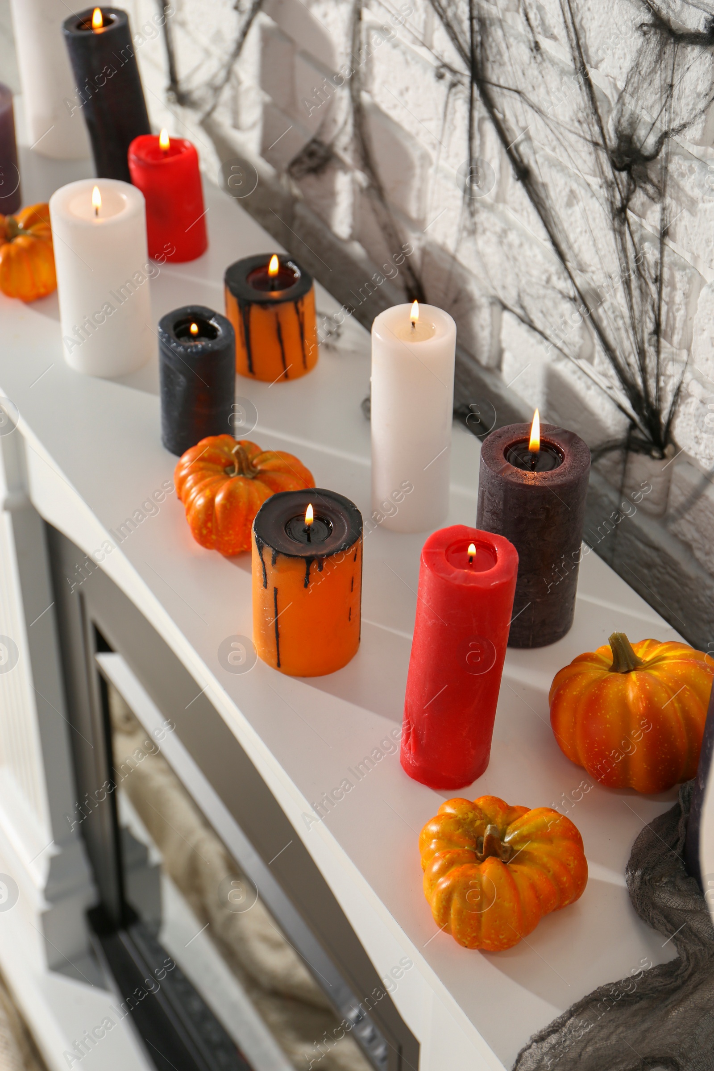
* **the tall white candle located at 412,415 distance from lens:** 42.2 in
* **nearer item, point 518,367 vs the red pillar candle located at 456,656:** The red pillar candle located at 456,656
* **the red pillar candle located at 456,656 to the black candle located at 536,520 dist:** 4.5 in
* **distance from camera to the black candle located at 536,520:** 38.5 in
* **the orange candle with black drips located at 306,582 camera distance:** 38.7 in
* **farther from viewpoint point 142,544 vs point 267,8:** Point 267,8
* **Euclidean the orange candle with black drips located at 306,582–the tall white candle located at 412,415:** 6.2 in
